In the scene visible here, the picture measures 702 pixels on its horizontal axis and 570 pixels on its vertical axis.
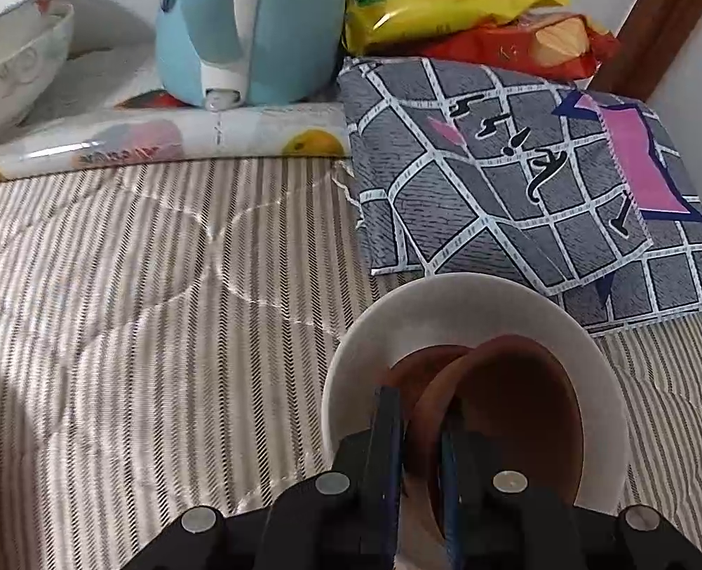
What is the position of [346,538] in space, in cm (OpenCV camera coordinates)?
(-0.2, 4.4, 6.6)

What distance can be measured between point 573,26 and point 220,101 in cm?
25.2

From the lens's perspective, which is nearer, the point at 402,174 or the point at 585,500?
the point at 585,500

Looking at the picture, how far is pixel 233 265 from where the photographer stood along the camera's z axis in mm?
227

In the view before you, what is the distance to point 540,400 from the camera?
4.73 inches

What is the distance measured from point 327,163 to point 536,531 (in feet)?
0.838

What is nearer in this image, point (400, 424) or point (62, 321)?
point (400, 424)

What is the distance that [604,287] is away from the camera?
0.240m

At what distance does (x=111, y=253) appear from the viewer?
0.721 ft

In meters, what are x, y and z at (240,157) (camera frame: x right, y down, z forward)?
(-0.075, -0.083, 0.270)

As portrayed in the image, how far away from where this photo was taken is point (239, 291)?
0.220 meters

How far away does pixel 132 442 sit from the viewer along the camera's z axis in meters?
0.170

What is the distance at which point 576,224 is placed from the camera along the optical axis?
0.240 meters

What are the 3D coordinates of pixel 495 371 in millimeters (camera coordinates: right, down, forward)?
(44, 27, 126)

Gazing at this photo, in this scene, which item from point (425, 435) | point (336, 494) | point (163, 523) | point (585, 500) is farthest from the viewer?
point (163, 523)

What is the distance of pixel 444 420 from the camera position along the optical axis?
0.328ft

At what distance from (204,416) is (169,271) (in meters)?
0.081

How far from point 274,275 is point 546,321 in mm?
138

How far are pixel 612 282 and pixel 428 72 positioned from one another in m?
0.178

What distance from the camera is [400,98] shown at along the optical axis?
0.726 feet

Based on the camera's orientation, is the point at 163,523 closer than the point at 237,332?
Yes

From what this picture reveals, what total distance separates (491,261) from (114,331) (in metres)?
0.187

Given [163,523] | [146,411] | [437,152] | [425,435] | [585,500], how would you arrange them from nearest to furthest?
[425,435] < [585,500] < [163,523] < [146,411] < [437,152]
